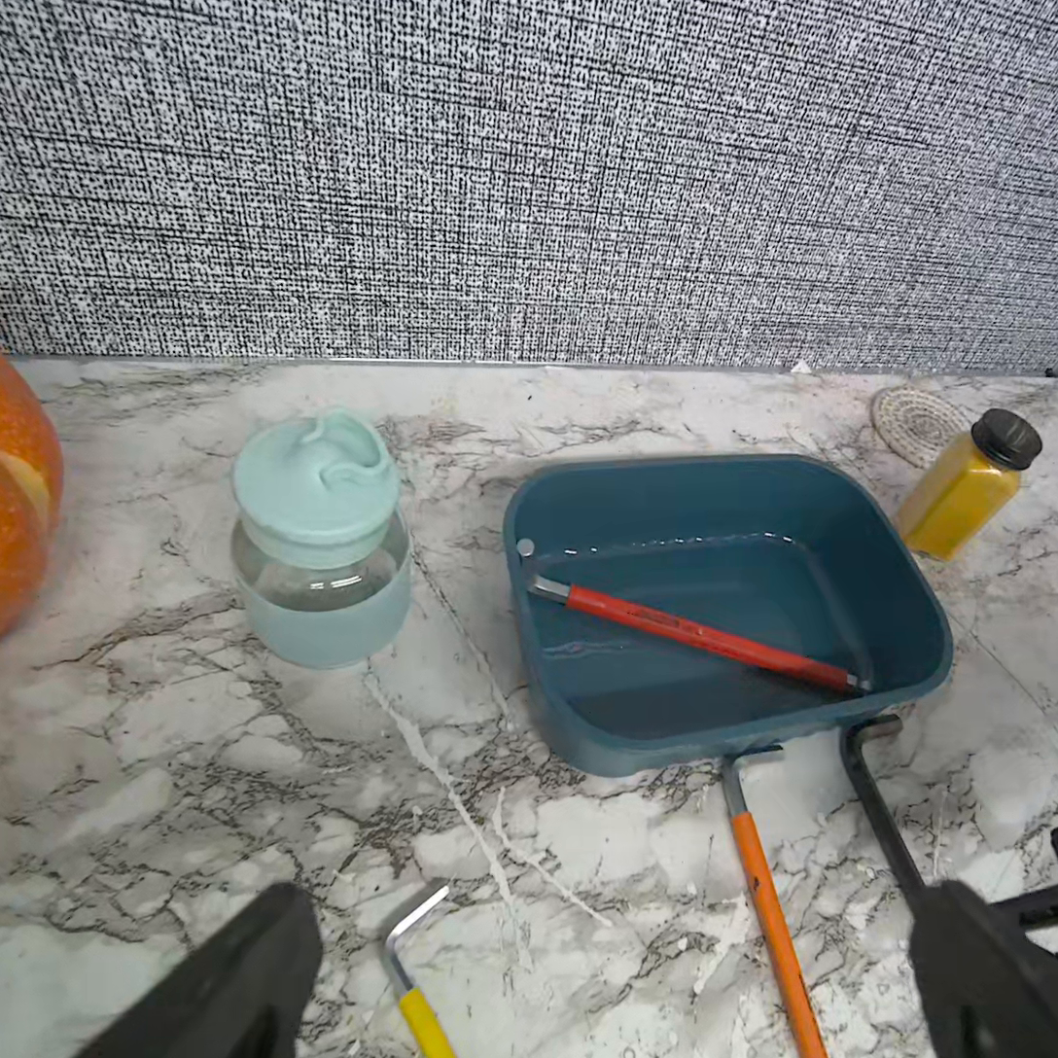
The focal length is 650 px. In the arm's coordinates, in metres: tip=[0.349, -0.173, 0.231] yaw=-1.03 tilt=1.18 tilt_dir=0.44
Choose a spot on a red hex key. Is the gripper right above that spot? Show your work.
Red hex key: pixel (700, 635)
Going straight down, the gripper lands at: (468, 1047)
Gap right in the picture: about 0.109 m
Gap up in the picture: about 0.183 m
Picture right, in the arm's axes = (cos(yaw), sin(yaw)) = (cos(-1.03), sin(-1.03)) = (0.515, -0.857)
Picture up, in the arm's axes = (-sin(yaw), cos(yaw)) = (0.857, 0.515)
Move = gap right * picture right + gap up * picture up = 0.109 * (0.515, -0.857) + 0.183 * (0.857, 0.515) = (0.213, 0.001) m
Goal = tip + move = (0.349, -0.173) + (0.213, 0.001) = (0.562, -0.172) m
Length of the move = sqrt(0.213^2 + 0.001^2) = 0.213 m
Lined up (within 0.02 m)? 0.213 >= 0.02, so no
